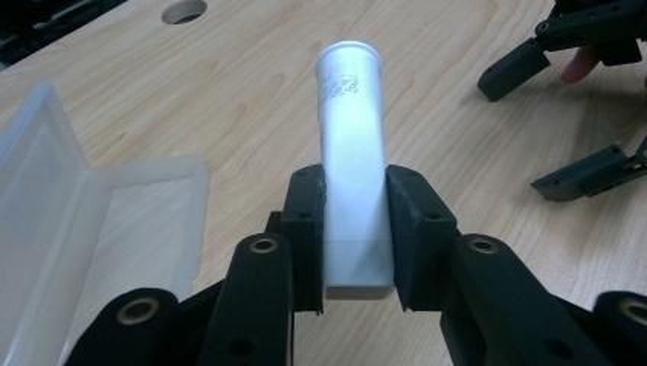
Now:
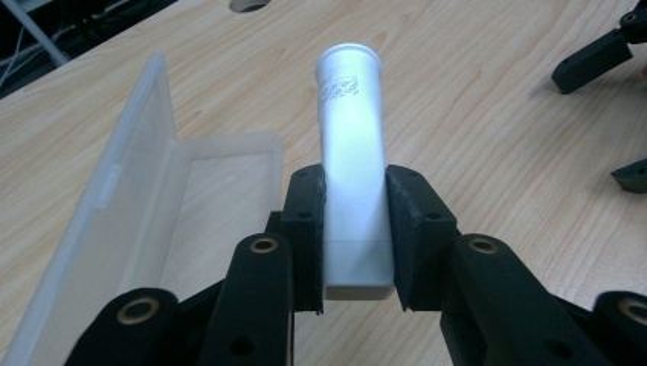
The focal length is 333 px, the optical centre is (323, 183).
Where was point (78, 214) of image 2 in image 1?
out of view
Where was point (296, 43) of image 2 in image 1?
[230, 56]
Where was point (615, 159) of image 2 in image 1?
[538, 167]
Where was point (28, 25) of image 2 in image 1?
out of view
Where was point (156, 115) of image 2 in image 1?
[48, 148]
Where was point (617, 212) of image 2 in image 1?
[539, 222]
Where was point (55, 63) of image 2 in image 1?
out of view
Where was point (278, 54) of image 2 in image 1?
[210, 68]
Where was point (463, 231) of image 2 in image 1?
hidden
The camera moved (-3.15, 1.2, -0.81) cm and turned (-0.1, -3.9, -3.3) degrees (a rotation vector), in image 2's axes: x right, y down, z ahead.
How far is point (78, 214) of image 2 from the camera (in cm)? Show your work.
In image 1: out of view, so can't triangulate
Depth: about 11.8 cm
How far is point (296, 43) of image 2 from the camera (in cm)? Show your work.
In image 1: (230, 56)
Lens distortion: small
With the camera's turn undone = (230, 56) rotated by (0.1, 3.9, 3.3) degrees = (261, 53)
Shift in x = 261 - 296 = -35 px
Pixels from centre = 261 - 323 = -62 px
Depth = (focal length * move right - pixels from centre * move ahead) / shift = (333 * (-3.15) - (-62) * (-0.81)) / (-35) = (-1048.95 - 50.22) / (-35) = -1099.17 / (-35) = 31.4 cm
